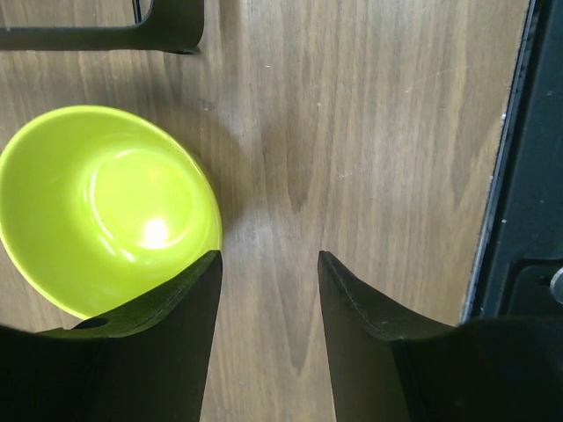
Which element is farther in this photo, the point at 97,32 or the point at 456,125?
the point at 456,125

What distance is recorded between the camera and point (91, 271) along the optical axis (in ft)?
0.649

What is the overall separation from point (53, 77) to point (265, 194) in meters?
0.138

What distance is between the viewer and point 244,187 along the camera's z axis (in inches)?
8.14

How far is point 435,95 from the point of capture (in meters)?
0.183

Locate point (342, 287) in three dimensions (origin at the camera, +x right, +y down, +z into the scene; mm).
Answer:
(17, 21, 101)

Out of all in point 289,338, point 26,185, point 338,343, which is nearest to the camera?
point 338,343

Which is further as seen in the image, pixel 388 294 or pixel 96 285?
pixel 388 294

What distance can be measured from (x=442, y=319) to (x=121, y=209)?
216 millimetres

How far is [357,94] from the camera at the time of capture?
0.609 ft

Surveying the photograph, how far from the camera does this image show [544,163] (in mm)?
191

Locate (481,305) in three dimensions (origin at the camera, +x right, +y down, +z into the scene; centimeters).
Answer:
(12.8, 5.8, 22.1)

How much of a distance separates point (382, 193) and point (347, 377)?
136 mm

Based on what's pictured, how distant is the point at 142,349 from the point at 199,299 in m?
0.042

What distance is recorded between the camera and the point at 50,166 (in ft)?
0.563

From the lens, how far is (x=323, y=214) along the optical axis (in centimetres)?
20.8

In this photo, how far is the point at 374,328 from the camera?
0.226 feet

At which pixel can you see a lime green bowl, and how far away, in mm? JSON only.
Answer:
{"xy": [106, 207], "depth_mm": 209}
